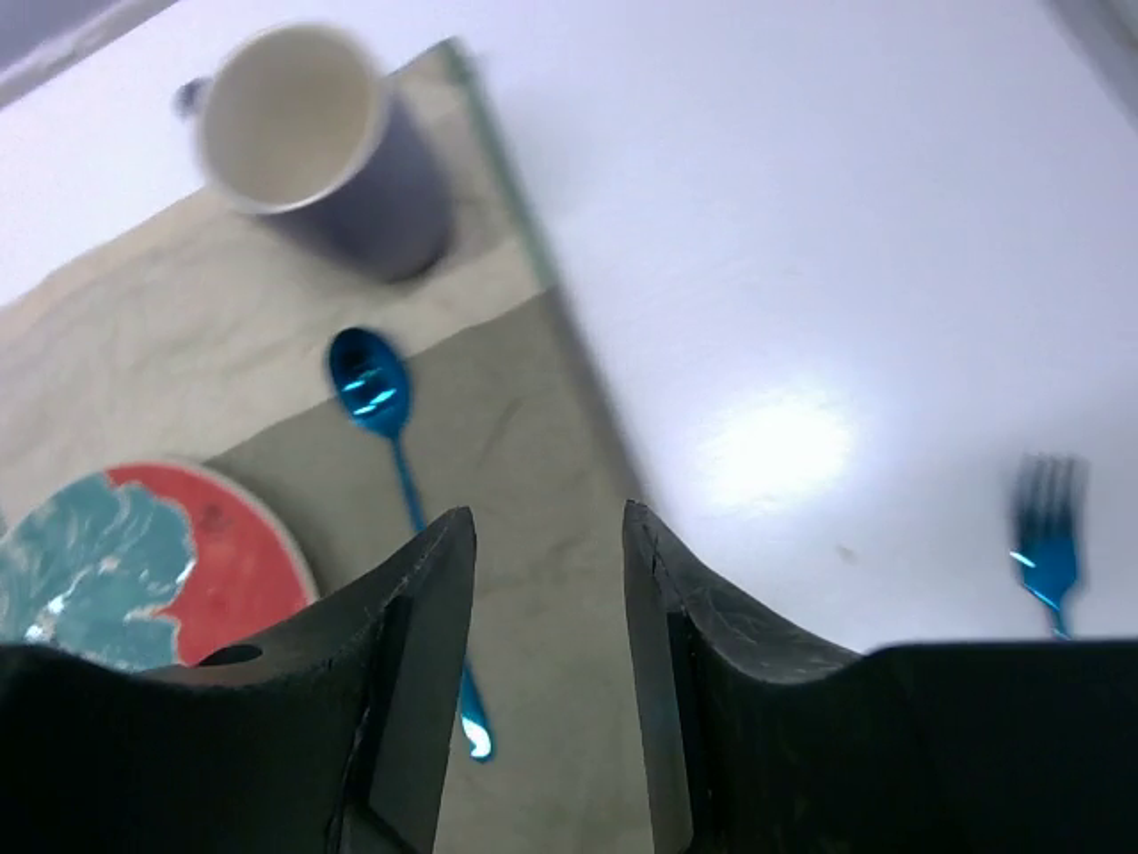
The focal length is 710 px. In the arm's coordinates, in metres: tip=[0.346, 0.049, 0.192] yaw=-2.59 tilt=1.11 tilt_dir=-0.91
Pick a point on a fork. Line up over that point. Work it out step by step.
Fork: at (1046, 543)
Spot straight below the gripper: (642, 557)
Gap right in the image ≈ 0.161 m
Gap up in the image ≈ 0.003 m
Image right, in the arm's axes = (cos(yaw), sin(yaw)) = (cos(-2.59), sin(-2.59)) = (-0.852, -0.524)
Image up, in the arm's axes = (-sin(yaw), cos(yaw)) = (0.524, -0.852)
Move = gap right * image right + gap up * image up = 0.161 * (-0.852, -0.524) + 0.003 * (0.524, -0.852) = (-0.136, -0.087) m
New position = tip + move = (0.346, 0.049) + (-0.136, -0.087) = (0.210, -0.038) m
Length of the move = sqrt((-0.136)^2 + (-0.087)^2) = 0.161 m
Already lined up (within 0.02 m)? 0.161 >= 0.02, so no
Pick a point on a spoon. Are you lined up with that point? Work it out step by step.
Spoon: at (383, 395)
Spot straight below the gripper: (642, 557)
Gap right in the image ≈ -0.119 m
Gap up in the image ≈ 0.077 m
Image right, in the arm's axes = (cos(yaw), sin(yaw)) = (cos(-2.59), sin(-2.59)) = (-0.852, -0.524)
Image up, in the arm's axes = (-sin(yaw), cos(yaw)) = (0.524, -0.852)
Move = gap right * image right + gap up * image up = -0.119 * (-0.852, -0.524) + 0.077 * (0.524, -0.852) = (0.142, -0.003) m
New position = tip + move = (0.346, 0.049) + (0.142, -0.003) = (0.488, 0.046) m
Length of the move = sqrt(0.142^2 + (-0.003)^2) = 0.142 m
Lined up (within 0.02 m)? 0.142 >= 0.02, so no
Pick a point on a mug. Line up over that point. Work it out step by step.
Mug: at (320, 143)
Spot straight below the gripper: (642, 557)
Gap right in the image ≈ -0.116 m
Gap up in the image ≈ 0.164 m
Image right, in the arm's axes = (cos(yaw), sin(yaw)) = (cos(-2.59), sin(-2.59)) = (-0.852, -0.524)
Image up, in the arm's axes = (-sin(yaw), cos(yaw)) = (0.524, -0.852)
Move = gap right * image right + gap up * image up = -0.116 * (-0.852, -0.524) + 0.164 * (0.524, -0.852) = (0.185, -0.079) m
New position = tip + move = (0.346, 0.049) + (0.185, -0.079) = (0.531, -0.030) m
Length of the move = sqrt(0.185^2 + (-0.079)^2) = 0.201 m
Already lined up (within 0.02 m)? 0.201 >= 0.02, so no
